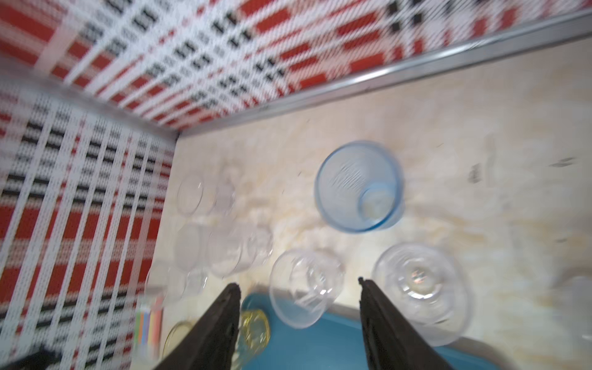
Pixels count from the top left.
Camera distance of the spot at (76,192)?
Roughly 520 millimeters.

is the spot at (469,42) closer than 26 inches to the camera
Yes.

